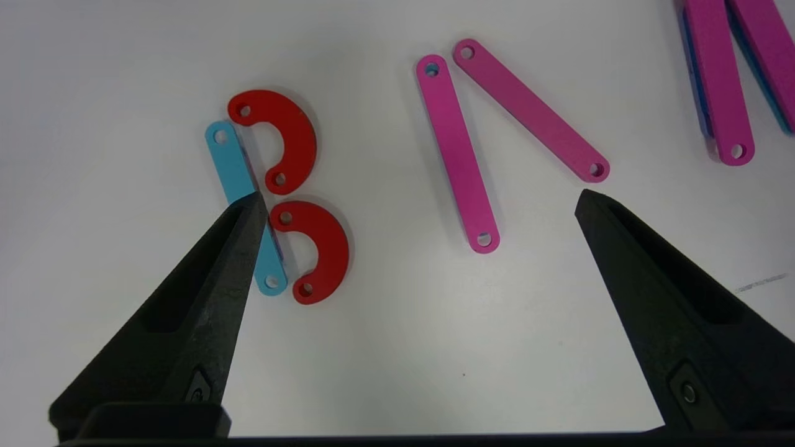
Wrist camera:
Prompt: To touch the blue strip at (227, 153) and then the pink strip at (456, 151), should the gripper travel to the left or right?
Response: right

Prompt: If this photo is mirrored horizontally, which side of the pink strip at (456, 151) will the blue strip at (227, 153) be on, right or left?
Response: right

